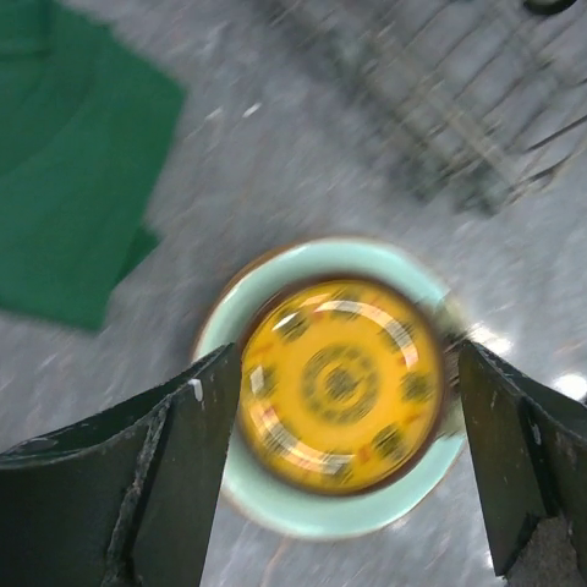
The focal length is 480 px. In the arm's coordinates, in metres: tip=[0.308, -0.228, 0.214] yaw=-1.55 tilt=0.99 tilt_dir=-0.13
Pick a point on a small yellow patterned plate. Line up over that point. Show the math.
Small yellow patterned plate: pixel (343, 384)
Where the gripper would land: (293, 347)
Gap right in the picture: about 0.034 m
Gap up in the picture: about -0.026 m
Picture right, in the arm's axes = (cos(yaw), sin(yaw)) = (cos(-1.55), sin(-1.55)) = (0.021, -1.000)
Picture up, in the arm's axes = (-sin(yaw), cos(yaw)) = (1.000, 0.021)
Move = gap right * picture right + gap up * picture up = 0.034 * (0.021, -1.000) + (-0.026) * (1.000, 0.021) = (-0.025, -0.035) m
Target = tip + move = (0.308, -0.228) + (-0.025, -0.035) = (0.283, -0.263) m
Distance to move = sqrt((-0.025)^2 + (-0.035)^2) = 0.043 m
Already lined up (within 0.02 m)? 0.043 >= 0.02, so no
